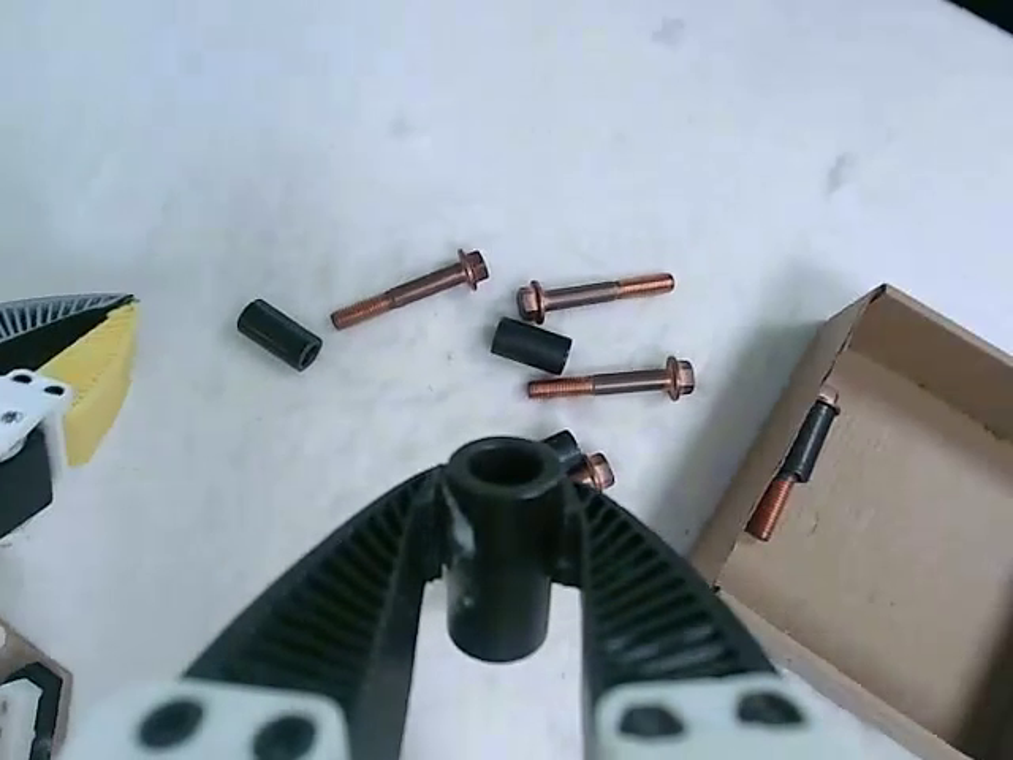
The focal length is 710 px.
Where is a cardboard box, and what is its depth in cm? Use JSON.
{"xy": [877, 592], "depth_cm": 30.9}
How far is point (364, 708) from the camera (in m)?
0.078
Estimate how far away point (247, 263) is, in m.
0.325
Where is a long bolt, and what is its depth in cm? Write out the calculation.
Location: (469, 269)
Opposite edges: (344, 329), (484, 261)
Span in the image = √((484 − 344)² + (329 − 261)²) = 156 px
Real span ≈ 6.9 cm
Depth = focal length × real span ÷ span in the image = 710 × 6.9 ÷ 156 = 31.4 cm
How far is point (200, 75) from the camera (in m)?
0.340
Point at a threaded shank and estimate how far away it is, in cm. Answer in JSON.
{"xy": [561, 387], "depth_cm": 31.3}
